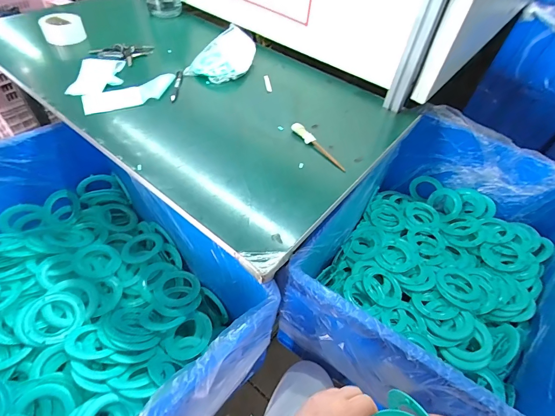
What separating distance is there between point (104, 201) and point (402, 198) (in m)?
0.966

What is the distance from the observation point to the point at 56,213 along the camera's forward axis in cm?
89.6

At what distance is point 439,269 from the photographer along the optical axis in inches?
34.70

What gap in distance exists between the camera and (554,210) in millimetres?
901

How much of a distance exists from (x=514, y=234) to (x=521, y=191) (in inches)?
5.04

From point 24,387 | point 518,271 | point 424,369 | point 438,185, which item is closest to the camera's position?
point 424,369

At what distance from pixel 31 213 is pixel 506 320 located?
48.86 inches

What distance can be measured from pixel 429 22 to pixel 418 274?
23.69 inches

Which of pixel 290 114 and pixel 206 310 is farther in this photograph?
pixel 290 114

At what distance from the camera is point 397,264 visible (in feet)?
2.861

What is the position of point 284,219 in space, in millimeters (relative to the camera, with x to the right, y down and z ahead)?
(28, 43, 1250)

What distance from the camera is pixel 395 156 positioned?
1.022 m

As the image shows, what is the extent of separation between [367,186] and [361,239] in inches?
6.91

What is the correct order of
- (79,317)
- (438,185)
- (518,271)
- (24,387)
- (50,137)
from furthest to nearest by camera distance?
(438,185) > (518,271) > (50,137) > (79,317) > (24,387)

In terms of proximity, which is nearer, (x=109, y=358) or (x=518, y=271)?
(x=109, y=358)

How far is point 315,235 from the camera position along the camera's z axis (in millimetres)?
609

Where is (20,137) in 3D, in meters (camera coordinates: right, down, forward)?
(-0.600, -0.165, 0.750)

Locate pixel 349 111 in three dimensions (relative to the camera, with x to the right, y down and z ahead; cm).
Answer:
(19.9, -26.8, 89.2)

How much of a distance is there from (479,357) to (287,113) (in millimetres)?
811

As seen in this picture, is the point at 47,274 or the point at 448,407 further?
the point at 47,274

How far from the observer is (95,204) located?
95.2cm

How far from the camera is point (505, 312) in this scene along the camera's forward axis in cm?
81.8

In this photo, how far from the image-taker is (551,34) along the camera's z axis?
1.796 m
